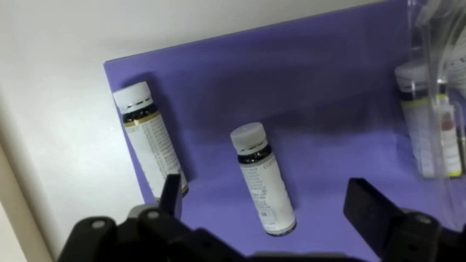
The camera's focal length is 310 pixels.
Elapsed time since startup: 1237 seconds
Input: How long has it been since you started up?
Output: It has been 1237 seconds since startup.
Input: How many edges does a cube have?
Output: A cube has 12 edges.
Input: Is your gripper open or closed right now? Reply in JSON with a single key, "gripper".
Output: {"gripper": "open"}
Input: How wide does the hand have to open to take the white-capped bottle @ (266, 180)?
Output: 2.3 centimeters
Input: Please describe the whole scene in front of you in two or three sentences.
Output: Two small bottles with white caps and printed labels lie on a purple rectangular sheet, which rests on a pale surface. At the right edge, something clear partly covers at least one more similar bottle. My black gripper fingers reach in from the bottom of the view.
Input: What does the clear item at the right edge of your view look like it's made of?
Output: It looks like it's made of transparent plastic.
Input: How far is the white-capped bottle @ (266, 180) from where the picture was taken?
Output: 19.7 centimeters
